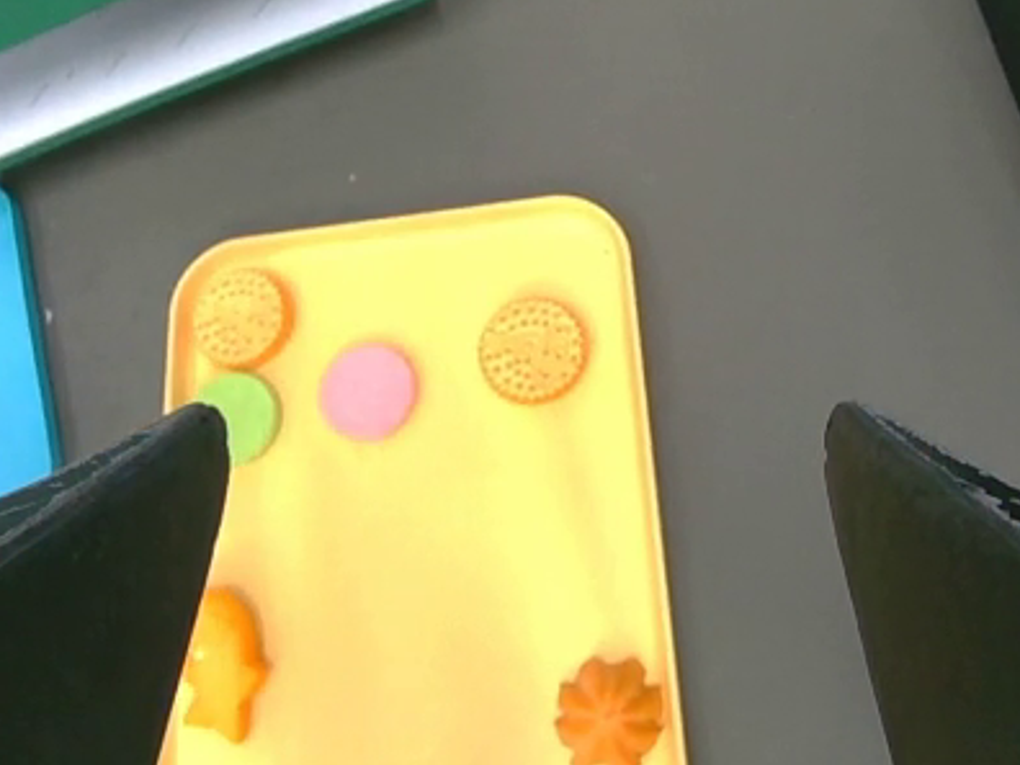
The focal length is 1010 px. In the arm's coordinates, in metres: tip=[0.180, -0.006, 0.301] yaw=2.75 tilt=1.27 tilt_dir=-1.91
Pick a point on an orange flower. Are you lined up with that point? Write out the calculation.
Orange flower: at (609, 725)
Where the gripper would land if lowered vertically: (647, 607)
Error right in the image: about -0.015 m
Error up in the image: about -0.044 m
Image right, in the arm's axes = (cos(yaw), sin(yaw)) = (cos(2.75), sin(2.75)) = (-0.924, 0.382)
Image up, in the arm's axes = (-sin(yaw), cos(yaw)) = (-0.382, -0.924)
Move = error right * image right + error up * image up = -0.015 * (-0.924, 0.382) + (-0.044) * (-0.382, -0.924) = (0.031, 0.035) m
Goal = tip + move = (0.180, -0.006) + (0.031, 0.035) = (0.211, 0.029) m
Length of the move = sqrt(0.031^2 + 0.035^2) = 0.047 m
Lined up (within 0.02 m)? 0.047 >= 0.02, so no
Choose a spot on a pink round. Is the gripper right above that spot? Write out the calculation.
Pink round: at (369, 390)
Where the gripper would land if lowered vertically: (647, 607)
Error right in the image: about -0.122 m
Error up in the image: about 0.096 m
Image right, in the arm's axes = (cos(yaw), sin(yaw)) = (cos(2.75), sin(2.75)) = (-0.924, 0.382)
Image up, in the arm's axes = (-sin(yaw), cos(yaw)) = (-0.382, -0.924)
Move = error right * image right + error up * image up = -0.122 * (-0.924, 0.382) + 0.096 * (-0.382, -0.924) = (0.076, -0.135) m
Goal = tip + move = (0.180, -0.006) + (0.076, -0.135) = (0.256, -0.141) m
Length of the move = sqrt(0.076^2 + (-0.135)^2) = 0.155 m
Lined up (within 0.02 m)? 0.155 >= 0.02, so no
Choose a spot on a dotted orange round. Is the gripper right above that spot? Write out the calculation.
Dotted orange round: at (534, 343)
Where the gripper would land if lowered vertically: (647, 607)
Error right in the image: about -0.046 m
Error up in the image: about 0.114 m
Image right, in the arm's axes = (cos(yaw), sin(yaw)) = (cos(2.75), sin(2.75)) = (-0.924, 0.382)
Image up, in the arm's axes = (-sin(yaw), cos(yaw)) = (-0.382, -0.924)
Move = error right * image right + error up * image up = -0.046 * (-0.924, 0.382) + 0.114 * (-0.382, -0.924) = (-0.001, -0.123) m
Goal = tip + move = (0.180, -0.006) + (-0.001, -0.123) = (0.179, -0.129) m
Length of the move = sqrt((-0.001)^2 + (-0.123)^2) = 0.123 m
Lined up (within 0.02 m)? 0.123 >= 0.02, so no
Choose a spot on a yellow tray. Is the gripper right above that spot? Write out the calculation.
Yellow tray: at (436, 570)
Where the gripper would land if lowered vertically: (647, 607)
Error right in the image: about -0.089 m
Error up in the image: about 0.016 m
Image right, in the arm's axes = (cos(yaw), sin(yaw)) = (cos(2.75), sin(2.75)) = (-0.924, 0.382)
Image up, in the arm's axes = (-sin(yaw), cos(yaw)) = (-0.382, -0.924)
Move = error right * image right + error up * image up = -0.089 * (-0.924, 0.382) + 0.016 * (-0.382, -0.924) = (0.076, -0.049) m
Goal = tip + move = (0.180, -0.006) + (0.076, -0.049) = (0.256, -0.055) m
Length of the move = sqrt(0.076^2 + (-0.049)^2) = 0.090 m
Lined up (within 0.02 m)? 0.090 >= 0.02, so no
